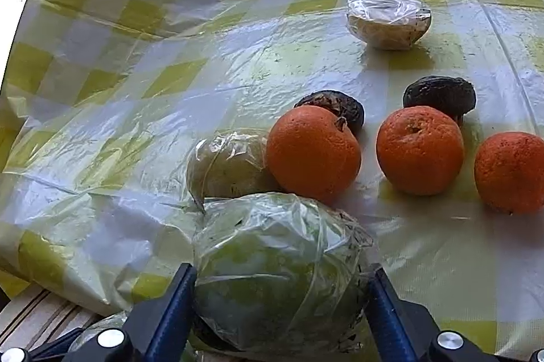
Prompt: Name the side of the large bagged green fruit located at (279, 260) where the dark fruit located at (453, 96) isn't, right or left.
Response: Left

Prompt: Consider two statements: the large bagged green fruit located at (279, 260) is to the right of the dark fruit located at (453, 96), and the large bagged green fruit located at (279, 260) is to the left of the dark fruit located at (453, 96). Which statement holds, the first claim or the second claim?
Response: The second claim

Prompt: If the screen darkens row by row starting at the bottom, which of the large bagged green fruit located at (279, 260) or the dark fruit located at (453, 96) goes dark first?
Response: The large bagged green fruit

